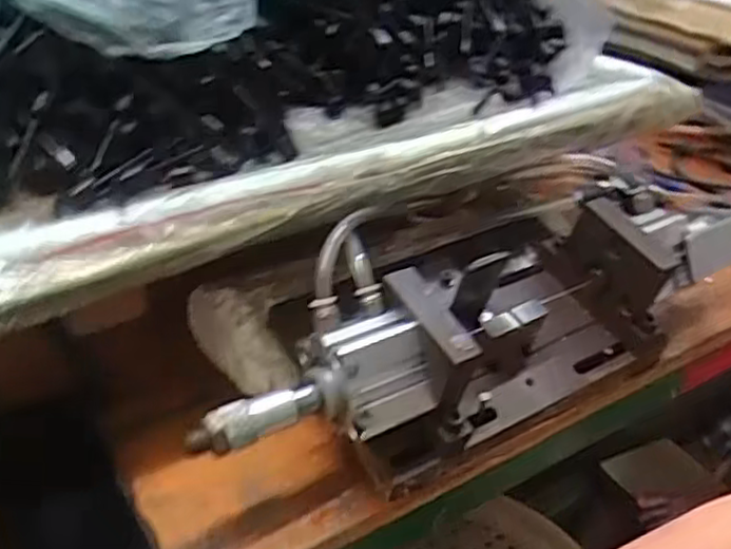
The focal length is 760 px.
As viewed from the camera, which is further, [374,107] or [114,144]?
[374,107]

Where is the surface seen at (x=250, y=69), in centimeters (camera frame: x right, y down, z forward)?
(-8.3, -14.7, 54.0)

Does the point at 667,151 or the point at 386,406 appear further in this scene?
the point at 667,151

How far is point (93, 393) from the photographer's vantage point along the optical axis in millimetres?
497

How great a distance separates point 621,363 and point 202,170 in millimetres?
312

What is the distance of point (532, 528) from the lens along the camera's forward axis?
2.645 ft

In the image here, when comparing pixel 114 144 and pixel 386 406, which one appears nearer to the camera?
pixel 386 406

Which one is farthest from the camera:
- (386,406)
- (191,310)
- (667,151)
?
(667,151)

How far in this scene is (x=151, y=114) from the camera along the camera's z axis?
1.593ft

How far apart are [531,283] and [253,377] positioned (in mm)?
220

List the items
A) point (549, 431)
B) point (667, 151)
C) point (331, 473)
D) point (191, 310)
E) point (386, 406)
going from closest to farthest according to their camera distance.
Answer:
1. point (386, 406)
2. point (331, 473)
3. point (549, 431)
4. point (191, 310)
5. point (667, 151)

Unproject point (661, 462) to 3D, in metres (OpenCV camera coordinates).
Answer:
(0.438, 0.279, 1.150)

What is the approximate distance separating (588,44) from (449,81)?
0.382 ft

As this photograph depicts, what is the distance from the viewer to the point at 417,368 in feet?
1.411

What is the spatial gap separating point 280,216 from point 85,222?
11.2 centimetres

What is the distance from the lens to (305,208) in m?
0.462

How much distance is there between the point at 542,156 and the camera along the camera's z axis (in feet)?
1.916

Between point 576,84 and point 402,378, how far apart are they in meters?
0.336

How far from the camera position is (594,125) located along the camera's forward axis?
1.977 feet

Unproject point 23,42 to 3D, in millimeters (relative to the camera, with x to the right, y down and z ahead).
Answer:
(-224, -152, 486)

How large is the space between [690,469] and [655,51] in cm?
61.8

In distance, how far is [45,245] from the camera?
1.301ft

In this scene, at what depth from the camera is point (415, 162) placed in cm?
50.9
